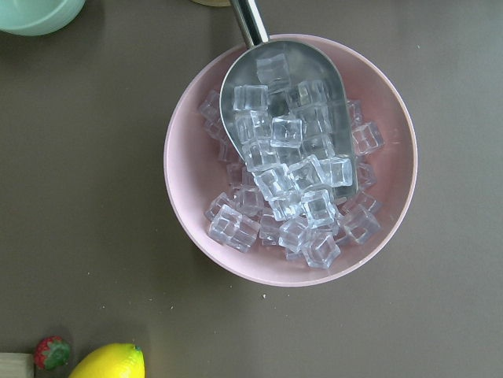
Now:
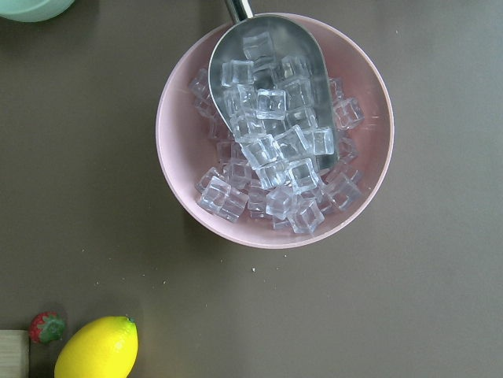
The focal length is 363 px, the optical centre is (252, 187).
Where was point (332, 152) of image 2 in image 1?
[350, 183]
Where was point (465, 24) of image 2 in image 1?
[492, 38]
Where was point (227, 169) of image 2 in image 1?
[238, 195]
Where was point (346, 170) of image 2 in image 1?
[365, 200]
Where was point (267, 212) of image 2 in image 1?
[280, 243]
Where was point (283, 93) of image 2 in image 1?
[299, 121]
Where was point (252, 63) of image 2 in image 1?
[266, 87]
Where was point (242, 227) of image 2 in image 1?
[253, 257]
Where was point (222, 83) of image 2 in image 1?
[234, 108]
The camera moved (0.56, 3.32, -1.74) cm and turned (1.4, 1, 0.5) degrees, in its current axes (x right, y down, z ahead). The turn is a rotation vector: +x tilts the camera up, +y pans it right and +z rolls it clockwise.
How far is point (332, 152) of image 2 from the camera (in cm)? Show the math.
In image 1: (350, 183)
Lens distortion: small
Corrected for the turn = (350, 183) rotated by (-1.4, -1, -0.5) degrees = (343, 191)
Parallax in y = 191 - 152 = 39 px
Pixels from centre = 191 - 187 = 4 px
Depth = (focal length * move down - pixels from centre * move ahead) / parallax = (363 * 3.32 - 4 * (-1.74)) / 39 = (1205.16 - (-6.96)) / 39 = 1212.12 / 39 = 31.1 cm
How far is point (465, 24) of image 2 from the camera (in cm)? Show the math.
In image 1: (492, 38)
Lens distortion: small
Corrected for the turn = (492, 38) rotated by (-1.4, -1, -0.5) degrees = (480, 48)
Parallax in y = 48 - 24 = 24 px
Pixels from centre = 48 - 187 = -139 px
Depth = (focal length * move down - pixels from centre * move ahead) / parallax = (363 * 3.32 - (-139) * (-1.74)) / 24 = (1205.16 - 241.86) / 24 = 963.3 / 24 = 40.1 cm
